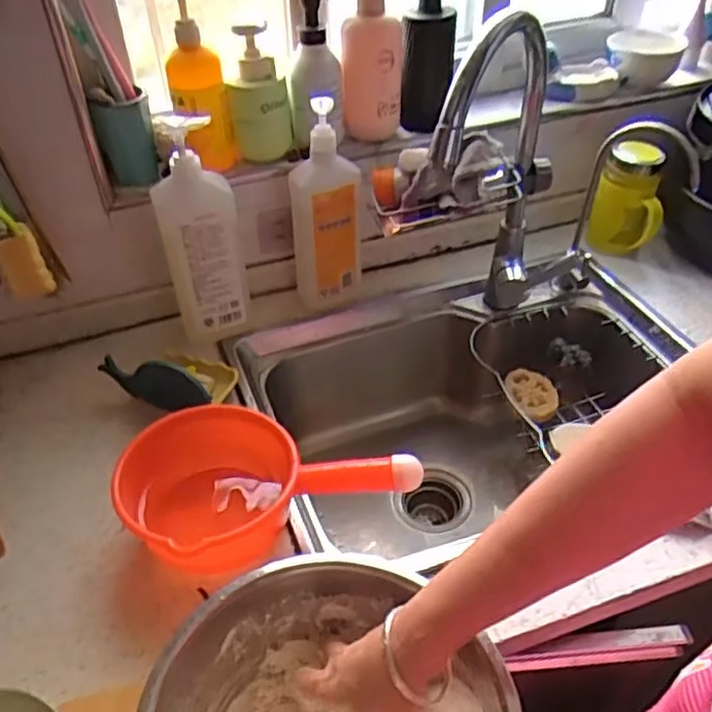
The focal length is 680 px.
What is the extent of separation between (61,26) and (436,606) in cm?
68.2

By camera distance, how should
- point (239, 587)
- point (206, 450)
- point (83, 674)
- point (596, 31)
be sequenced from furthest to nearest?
point (596, 31), point (206, 450), point (83, 674), point (239, 587)

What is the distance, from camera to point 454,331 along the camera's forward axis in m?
1.015

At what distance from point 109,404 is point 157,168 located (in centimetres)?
31.1

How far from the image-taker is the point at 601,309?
0.996 meters

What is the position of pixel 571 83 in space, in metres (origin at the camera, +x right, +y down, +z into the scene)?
(0.325, -0.409, 1.067)

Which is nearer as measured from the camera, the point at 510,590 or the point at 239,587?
the point at 510,590

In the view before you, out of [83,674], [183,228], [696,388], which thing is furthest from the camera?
[183,228]

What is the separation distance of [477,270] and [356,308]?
0.212m

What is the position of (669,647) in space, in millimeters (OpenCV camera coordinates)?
(309, 290, 665)

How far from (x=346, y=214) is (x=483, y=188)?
17.7 centimetres

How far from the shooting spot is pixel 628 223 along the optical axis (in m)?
1.039

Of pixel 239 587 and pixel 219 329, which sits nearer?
pixel 239 587

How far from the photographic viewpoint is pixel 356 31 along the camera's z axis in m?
0.852

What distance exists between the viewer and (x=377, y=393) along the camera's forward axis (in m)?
1.031

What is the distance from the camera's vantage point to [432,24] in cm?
91.1

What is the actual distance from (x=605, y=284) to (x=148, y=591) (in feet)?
2.464

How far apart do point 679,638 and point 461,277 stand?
1.856 ft

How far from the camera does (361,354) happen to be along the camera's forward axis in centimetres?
98.6

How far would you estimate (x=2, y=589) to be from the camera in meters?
0.643

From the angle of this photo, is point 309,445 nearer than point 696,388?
No

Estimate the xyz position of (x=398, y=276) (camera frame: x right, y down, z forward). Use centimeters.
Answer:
(6.3, -11.8, 103.8)

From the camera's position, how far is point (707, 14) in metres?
1.126
